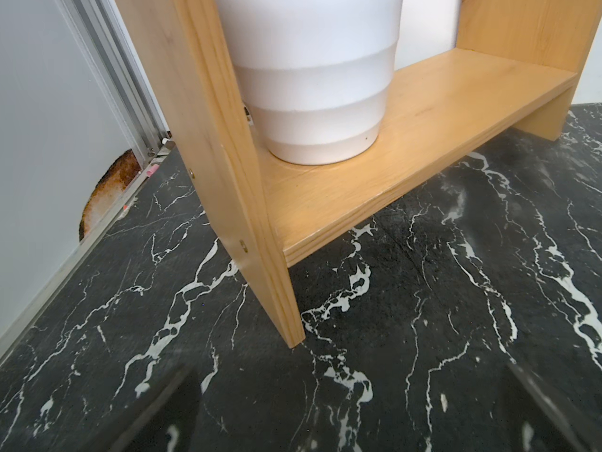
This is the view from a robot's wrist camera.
Compute the norm of the vector from the wooden shelf at pixel <424, 140> to the white flower pot at pixel <316, 70>.
A) 10.7 cm
B) 19.3 cm

A)

Need depth of the spot at pixel <304, 296> from the camera.
A) 24.4 cm
B) 11.1 cm

A)

Okay, the white flower pot at pixel <316, 70> versus the spot at pixel <514, 88>: which one's closer to the camera?
A) the spot at pixel <514, 88>
B) the white flower pot at pixel <316, 70>

B)

